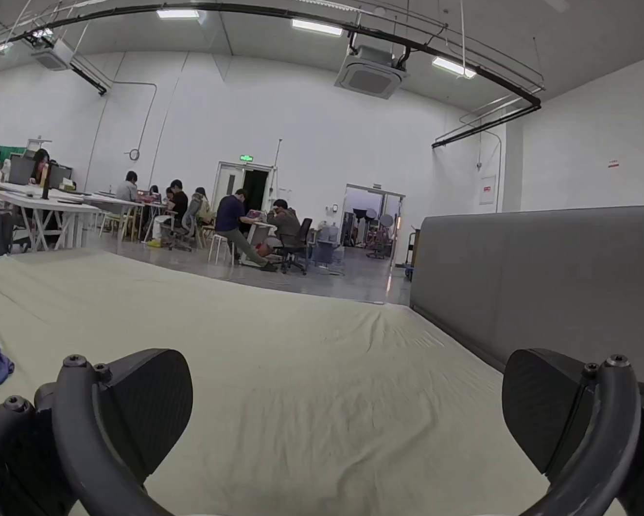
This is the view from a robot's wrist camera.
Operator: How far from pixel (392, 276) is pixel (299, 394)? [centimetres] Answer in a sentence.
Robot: The distance of pixel (299, 394) from pixel (392, 276) is about 565 centimeters.
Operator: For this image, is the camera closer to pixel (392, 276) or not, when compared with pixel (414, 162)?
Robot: yes
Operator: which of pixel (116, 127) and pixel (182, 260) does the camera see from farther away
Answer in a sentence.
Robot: Of pixel (116, 127) and pixel (182, 260), the camera is farther from pixel (116, 127).
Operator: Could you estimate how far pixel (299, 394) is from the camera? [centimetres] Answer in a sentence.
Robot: Judging by eye, pixel (299, 394) is 57 centimeters from the camera.
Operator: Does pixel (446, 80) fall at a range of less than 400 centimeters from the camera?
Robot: no
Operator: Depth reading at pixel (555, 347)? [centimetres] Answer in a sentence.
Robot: The distance between the lens and pixel (555, 347) is 51 centimeters.
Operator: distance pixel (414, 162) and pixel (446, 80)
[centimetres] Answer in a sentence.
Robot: The real-world distance between pixel (414, 162) and pixel (446, 80) is approximately 254 centimeters.
